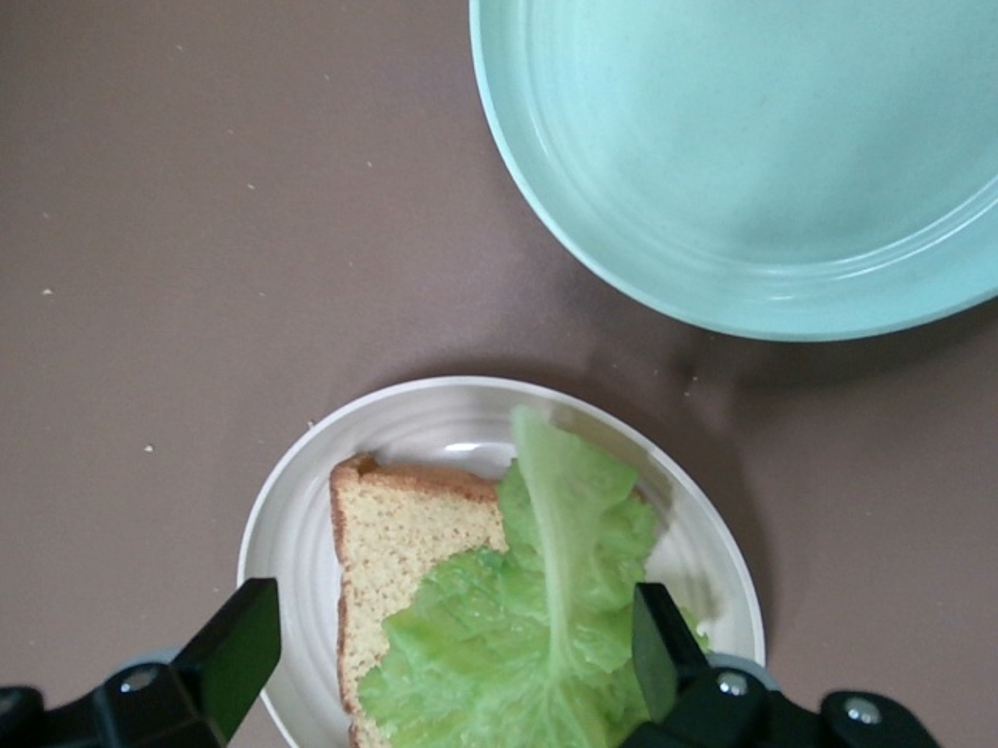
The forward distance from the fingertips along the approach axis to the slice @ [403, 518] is 6.2 cm.
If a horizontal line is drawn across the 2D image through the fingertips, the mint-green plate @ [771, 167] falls above it.
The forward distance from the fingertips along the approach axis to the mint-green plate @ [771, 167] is 4.2 cm.
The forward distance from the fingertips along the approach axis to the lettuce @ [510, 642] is 3.6 cm.
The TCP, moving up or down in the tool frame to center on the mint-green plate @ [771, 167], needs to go 12.3 cm up.
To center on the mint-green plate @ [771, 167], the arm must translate right.
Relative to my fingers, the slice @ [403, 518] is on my left.
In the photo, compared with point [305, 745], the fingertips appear higher.
